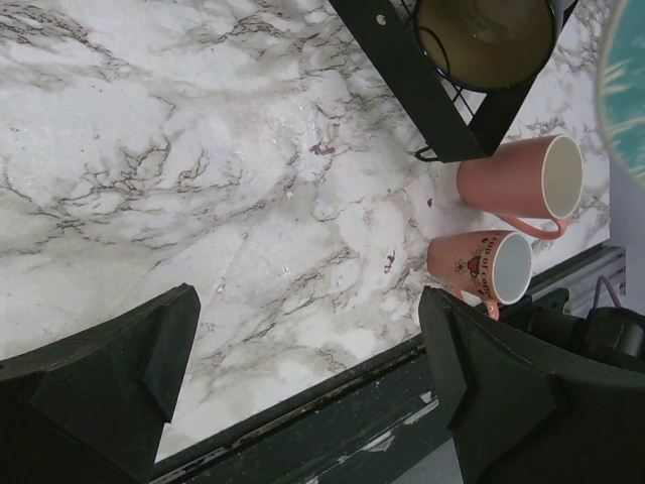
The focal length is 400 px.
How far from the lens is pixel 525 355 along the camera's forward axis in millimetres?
82

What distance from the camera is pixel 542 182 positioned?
35.9 cm

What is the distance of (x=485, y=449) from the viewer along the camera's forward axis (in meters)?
0.095

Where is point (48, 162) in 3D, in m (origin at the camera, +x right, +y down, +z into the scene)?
(-0.168, -0.051, 0.237)

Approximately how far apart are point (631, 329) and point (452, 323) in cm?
45.0

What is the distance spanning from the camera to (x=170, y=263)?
0.283m

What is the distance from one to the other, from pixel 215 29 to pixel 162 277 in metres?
0.183

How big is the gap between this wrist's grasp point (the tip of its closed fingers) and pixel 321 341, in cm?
22.5

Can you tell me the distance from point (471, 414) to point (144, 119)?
0.860ft

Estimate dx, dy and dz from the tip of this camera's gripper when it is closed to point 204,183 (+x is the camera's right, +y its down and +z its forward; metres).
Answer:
(-0.083, -0.066, 0.142)

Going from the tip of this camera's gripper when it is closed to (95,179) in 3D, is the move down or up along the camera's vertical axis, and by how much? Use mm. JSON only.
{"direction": "up", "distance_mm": 62}

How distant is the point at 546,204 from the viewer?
36.7 centimetres

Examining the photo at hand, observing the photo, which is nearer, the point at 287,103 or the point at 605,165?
the point at 287,103

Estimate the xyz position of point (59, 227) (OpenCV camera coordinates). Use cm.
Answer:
(-16.6, -1.2, 24.3)

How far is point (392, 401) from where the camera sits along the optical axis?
1.391 feet

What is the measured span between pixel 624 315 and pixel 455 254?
0.237 meters

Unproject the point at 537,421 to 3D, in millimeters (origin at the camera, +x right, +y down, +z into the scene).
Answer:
(39, 32, 72)

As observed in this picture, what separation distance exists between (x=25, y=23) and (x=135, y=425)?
247mm

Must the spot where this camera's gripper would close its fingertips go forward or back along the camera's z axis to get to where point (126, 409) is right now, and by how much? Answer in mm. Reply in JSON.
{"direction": "back", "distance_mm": 51}

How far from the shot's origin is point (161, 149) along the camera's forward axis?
0.894 feet

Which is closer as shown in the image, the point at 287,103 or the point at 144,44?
the point at 144,44

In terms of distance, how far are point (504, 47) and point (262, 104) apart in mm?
228

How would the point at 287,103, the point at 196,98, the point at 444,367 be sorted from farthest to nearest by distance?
the point at 287,103, the point at 196,98, the point at 444,367

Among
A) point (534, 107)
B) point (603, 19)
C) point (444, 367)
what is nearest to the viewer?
point (444, 367)

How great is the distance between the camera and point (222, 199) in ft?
0.982

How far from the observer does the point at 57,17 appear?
0.234 metres

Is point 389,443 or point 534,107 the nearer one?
point 389,443
